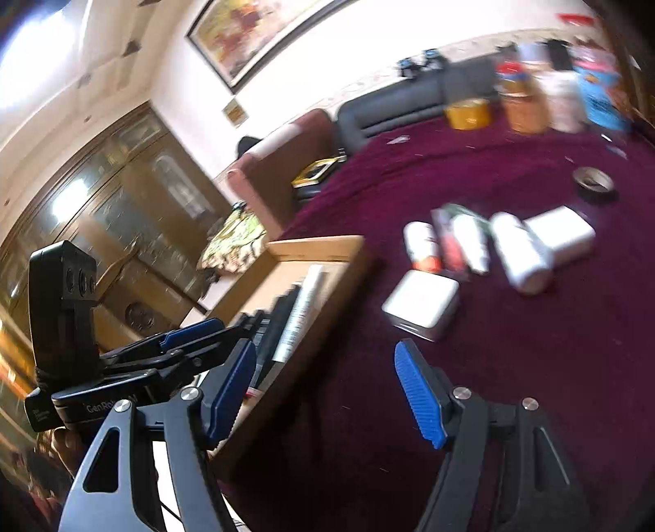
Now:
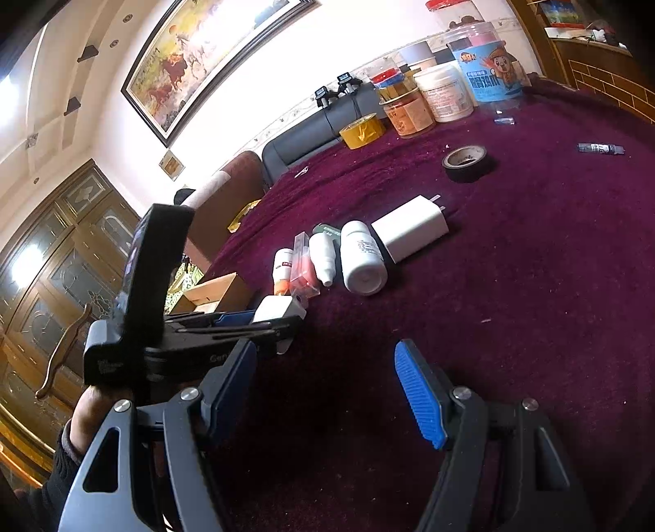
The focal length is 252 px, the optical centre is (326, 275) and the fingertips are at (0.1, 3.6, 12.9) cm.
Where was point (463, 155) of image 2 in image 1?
[590, 176]
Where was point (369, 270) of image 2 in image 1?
[541, 273]
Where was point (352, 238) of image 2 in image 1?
[518, 234]
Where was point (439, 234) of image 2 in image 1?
[588, 251]
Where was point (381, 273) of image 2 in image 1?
[545, 277]
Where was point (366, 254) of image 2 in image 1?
[537, 255]
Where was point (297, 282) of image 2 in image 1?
[449, 264]
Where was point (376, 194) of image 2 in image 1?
[509, 188]
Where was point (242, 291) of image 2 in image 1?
[364, 257]
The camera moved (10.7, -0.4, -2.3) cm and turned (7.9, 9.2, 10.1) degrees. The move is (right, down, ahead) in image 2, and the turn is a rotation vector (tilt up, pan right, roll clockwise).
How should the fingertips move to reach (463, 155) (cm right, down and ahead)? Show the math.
Match in image 1: (590, 176)
Lens distortion: too large to triangulate
Estimated depth ≈ 24.3 cm
Right of the camera ≈ 16.4 cm
Down from the camera ≈ -14.3 cm
From the fingertips = (right, down, depth) - fingertips = (16.4, -14.3, 24.3) - (0.1, 3.6, 12.9) = (16.3, -17.9, 11.4) cm
Between the fingers? no
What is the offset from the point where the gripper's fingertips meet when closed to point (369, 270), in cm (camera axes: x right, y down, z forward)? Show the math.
Match in image 1: (541, 273)
Lens distortion: too large to triangulate
Estimated depth ≈ 18.8 cm
Right of the camera = (x - centre x) * depth / focal length = (369 - 326) * 18.8 / 252 = 3.2 cm
Down from the camera = (y - centre y) * depth / focal length = (270 - 275) * 18.8 / 252 = -0.4 cm
From the fingertips = (right, down, depth) - fingertips = (3.2, -0.4, 18.8) - (0.1, 3.6, 12.9) = (3.1, -4.0, 5.9) cm
Between the fingers? no
